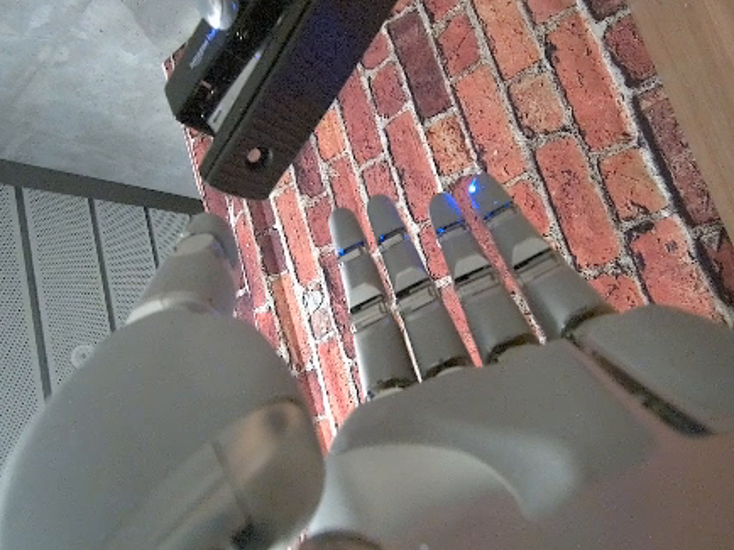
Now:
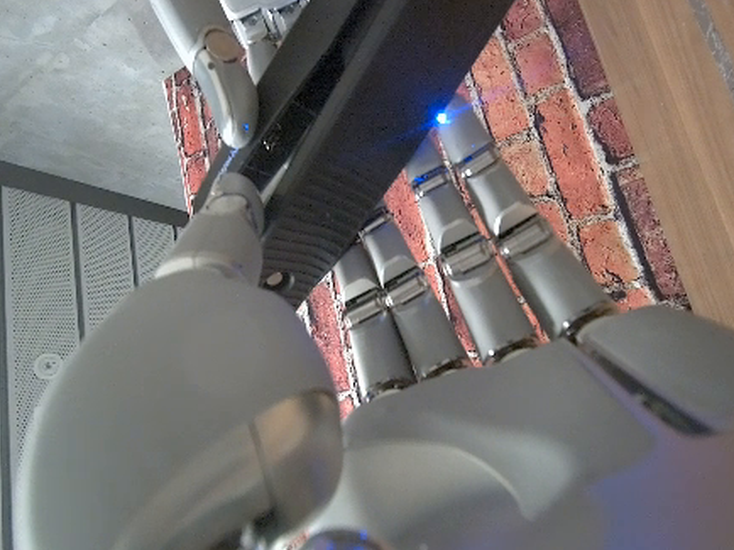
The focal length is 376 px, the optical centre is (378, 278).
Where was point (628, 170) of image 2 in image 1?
[650, 91]
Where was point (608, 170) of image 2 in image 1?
[628, 94]
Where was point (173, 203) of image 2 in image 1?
[185, 192]
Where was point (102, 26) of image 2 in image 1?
[96, 11]
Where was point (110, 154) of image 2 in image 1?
[120, 147]
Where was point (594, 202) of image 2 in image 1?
[615, 130]
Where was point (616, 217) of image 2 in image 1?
[640, 144]
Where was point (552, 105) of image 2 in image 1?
[564, 32]
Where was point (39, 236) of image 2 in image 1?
[62, 233]
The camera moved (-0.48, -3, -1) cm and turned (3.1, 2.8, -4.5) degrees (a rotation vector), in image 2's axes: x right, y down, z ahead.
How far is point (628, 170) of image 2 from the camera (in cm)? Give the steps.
Same point in image 1: (650, 91)
Lens distortion: small, but non-square pixels can throw off triangulation
Estimated depth ≈ 53.4 cm
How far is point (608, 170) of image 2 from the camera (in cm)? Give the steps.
Same point in image 1: (628, 94)
Lens distortion: small, but non-square pixels can throw off triangulation
Estimated depth ≈ 54.4 cm
